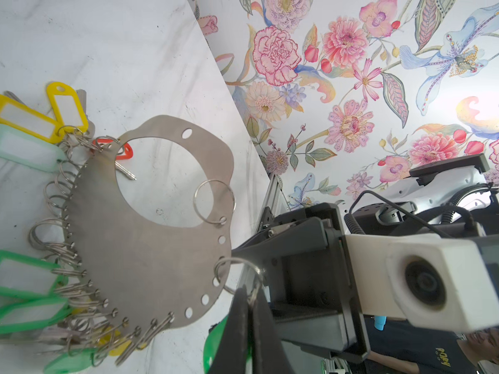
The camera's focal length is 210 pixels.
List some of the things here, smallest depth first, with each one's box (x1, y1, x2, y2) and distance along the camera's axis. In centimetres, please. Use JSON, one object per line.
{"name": "metal key ring", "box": [28, 218, 64, 250], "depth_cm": 15.0}
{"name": "yellow key tag", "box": [46, 82, 88, 133], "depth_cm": 19.8}
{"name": "silver key", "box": [76, 89, 95, 138], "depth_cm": 21.5}
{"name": "red key tag", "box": [92, 137, 133, 160], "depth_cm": 24.2}

